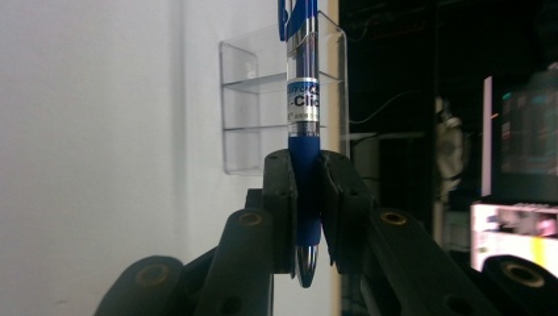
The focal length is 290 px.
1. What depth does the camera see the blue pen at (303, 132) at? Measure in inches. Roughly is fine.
Roughly 4 inches.
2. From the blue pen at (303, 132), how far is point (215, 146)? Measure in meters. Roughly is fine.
Roughly 0.18 meters.
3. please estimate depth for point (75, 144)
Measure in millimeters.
Roughly 168 millimeters.
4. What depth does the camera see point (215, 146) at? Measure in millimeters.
Roughly 262 millimeters.
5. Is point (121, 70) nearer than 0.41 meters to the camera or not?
Yes.
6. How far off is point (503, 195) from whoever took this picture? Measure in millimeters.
Roughly 1499 millimeters.
